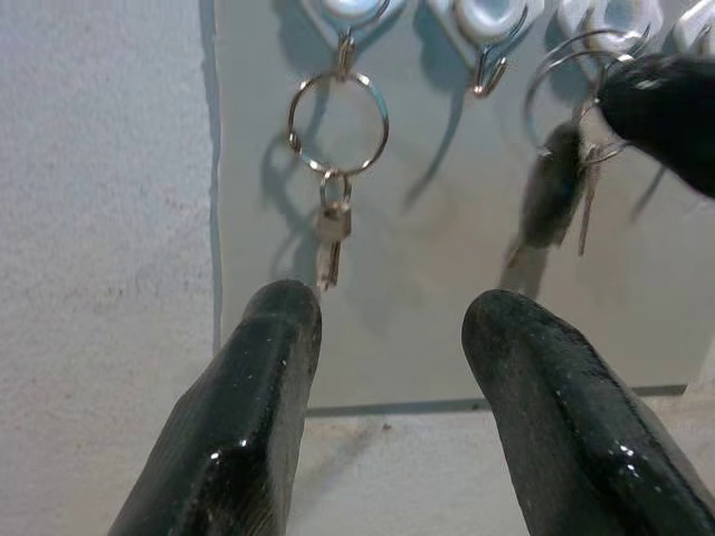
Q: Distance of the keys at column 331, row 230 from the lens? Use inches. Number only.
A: 7.9
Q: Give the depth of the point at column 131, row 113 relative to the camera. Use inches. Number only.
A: 6.8
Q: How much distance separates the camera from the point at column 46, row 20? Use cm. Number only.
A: 15.9
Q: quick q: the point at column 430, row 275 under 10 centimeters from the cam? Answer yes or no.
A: No
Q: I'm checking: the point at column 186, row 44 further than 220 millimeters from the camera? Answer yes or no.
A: No
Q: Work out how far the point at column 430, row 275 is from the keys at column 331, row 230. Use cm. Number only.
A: 5.5
